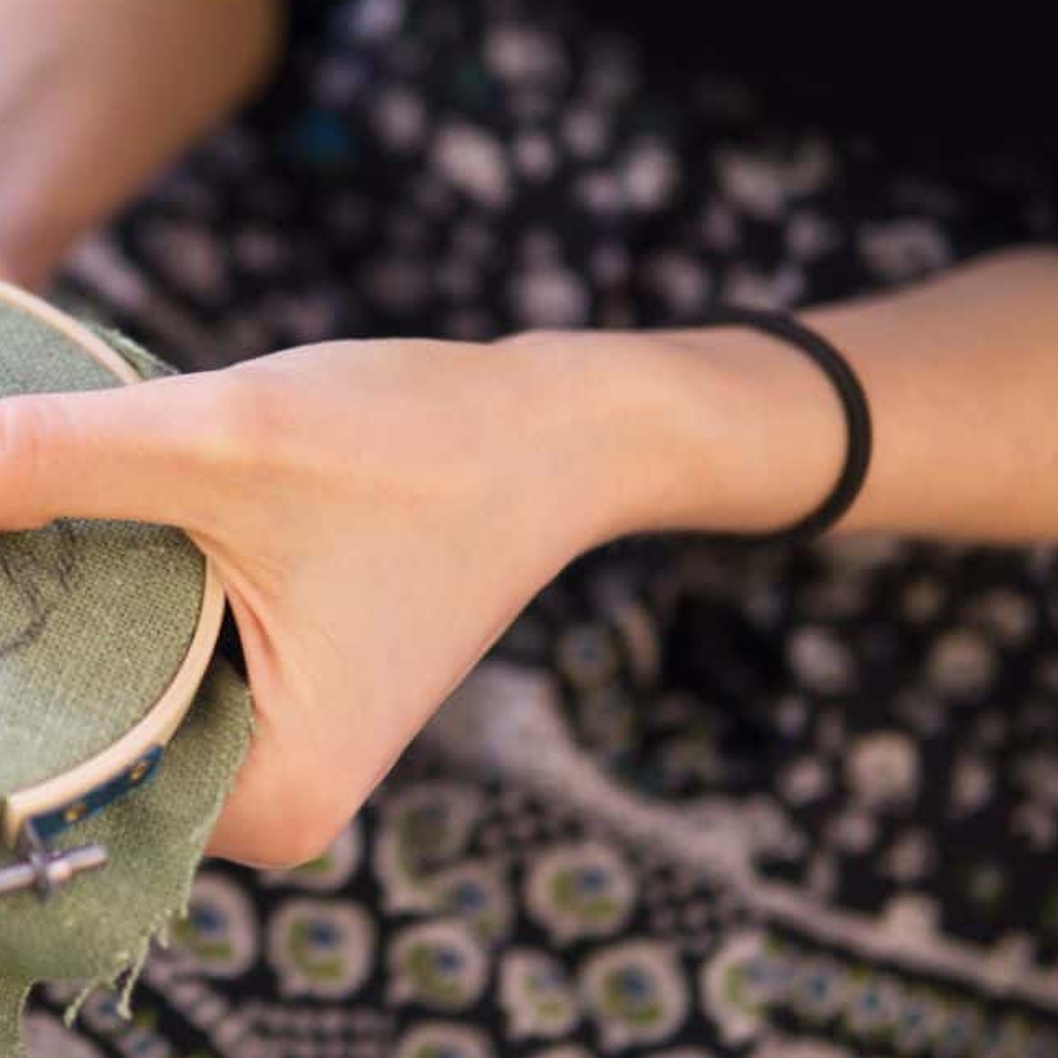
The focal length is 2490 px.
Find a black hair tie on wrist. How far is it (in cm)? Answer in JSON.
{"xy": [845, 404], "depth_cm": 54.6}
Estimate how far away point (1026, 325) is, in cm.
56.6
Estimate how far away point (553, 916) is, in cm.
54.8
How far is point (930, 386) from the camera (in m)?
0.557
